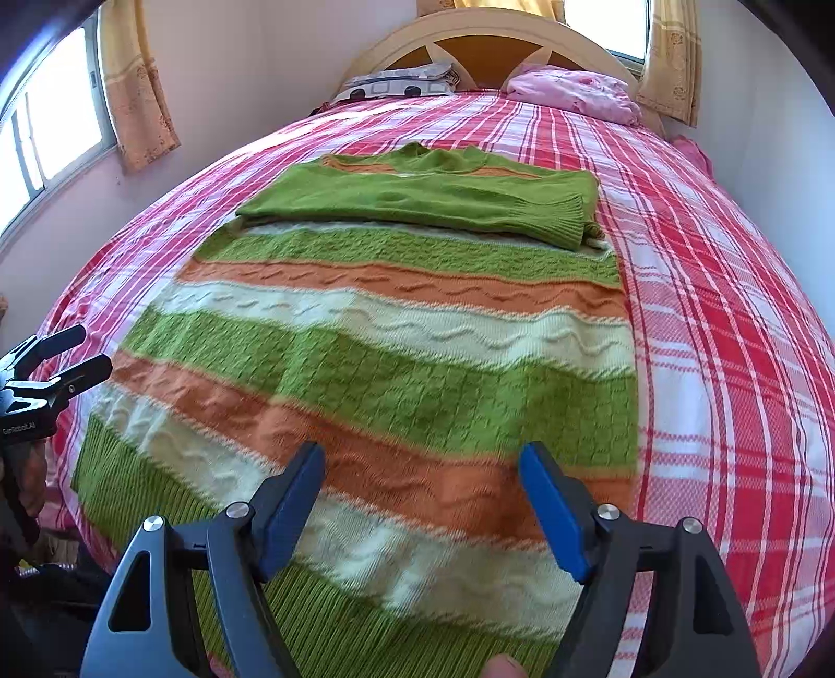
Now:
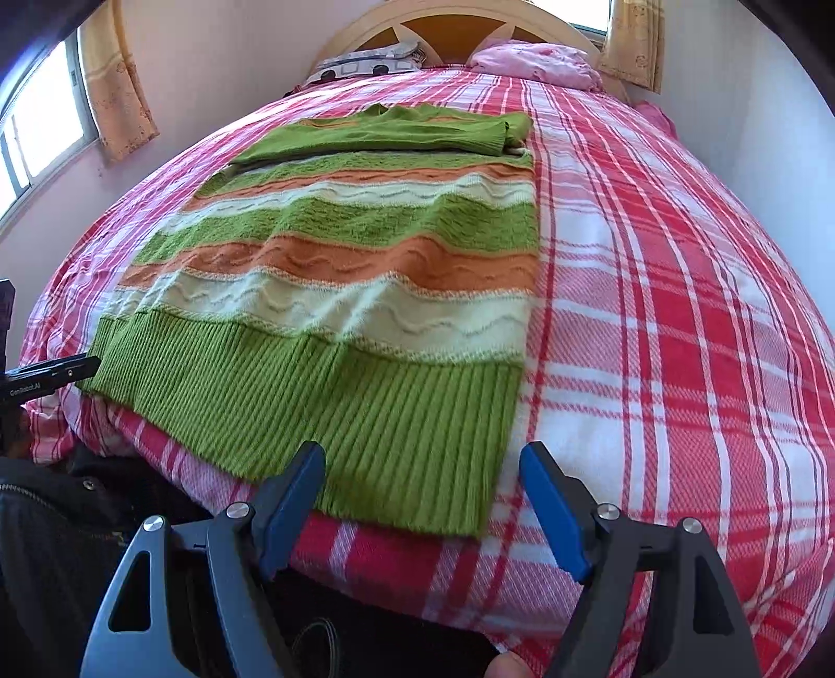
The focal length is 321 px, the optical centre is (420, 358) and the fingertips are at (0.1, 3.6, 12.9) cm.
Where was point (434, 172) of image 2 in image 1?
[503, 289]
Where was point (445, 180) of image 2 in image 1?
[520, 312]
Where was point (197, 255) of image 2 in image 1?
[187, 390]
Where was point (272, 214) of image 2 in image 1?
[280, 339]
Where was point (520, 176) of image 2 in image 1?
[612, 305]
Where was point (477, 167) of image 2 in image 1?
[559, 288]
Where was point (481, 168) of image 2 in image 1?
[565, 292]
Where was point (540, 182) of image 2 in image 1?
[631, 309]
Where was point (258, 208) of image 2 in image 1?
[262, 318]
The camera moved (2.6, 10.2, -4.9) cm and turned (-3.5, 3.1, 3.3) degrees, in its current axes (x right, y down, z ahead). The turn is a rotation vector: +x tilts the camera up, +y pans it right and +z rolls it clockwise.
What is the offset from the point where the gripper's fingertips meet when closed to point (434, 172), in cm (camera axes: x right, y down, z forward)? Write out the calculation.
Same point in image 1: (503, 289)
Lens distortion: too large to triangulate
Depth ≈ 24.1 cm
Right of the camera ≈ 1.3 cm
Down from the camera ≈ -16.0 cm
From the fingertips = (right, down, depth) - fingertips = (1.3, -16.0, 24.1) - (0.1, 3.6, 12.9) = (1.2, -19.6, 11.2) cm
Is that point where the fingertips would close? no
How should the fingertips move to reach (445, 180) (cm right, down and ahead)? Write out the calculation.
Same point in image 1: (520, 312)
Lens distortion: too large to triangulate
Depth ≈ 22.8 cm
Right of the camera ≈ 2.1 cm
Down from the camera ≈ -14.3 cm
From the fingertips = (right, down, depth) - fingertips = (2.1, -14.3, 22.8) - (0.1, 3.6, 12.9) = (2.0, -17.9, 9.9) cm
Is that point where the fingertips would close? no
